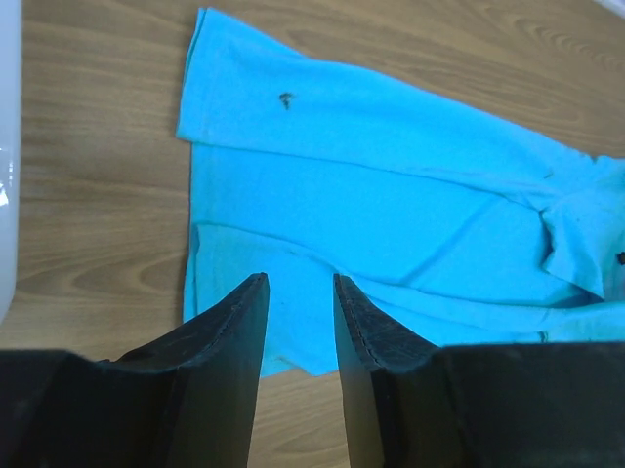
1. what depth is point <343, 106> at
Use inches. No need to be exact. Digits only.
11
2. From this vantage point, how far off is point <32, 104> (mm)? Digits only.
204
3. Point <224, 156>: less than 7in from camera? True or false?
False
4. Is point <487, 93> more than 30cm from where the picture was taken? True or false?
True
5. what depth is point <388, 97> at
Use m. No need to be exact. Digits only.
0.30
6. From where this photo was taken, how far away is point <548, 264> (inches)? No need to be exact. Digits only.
17
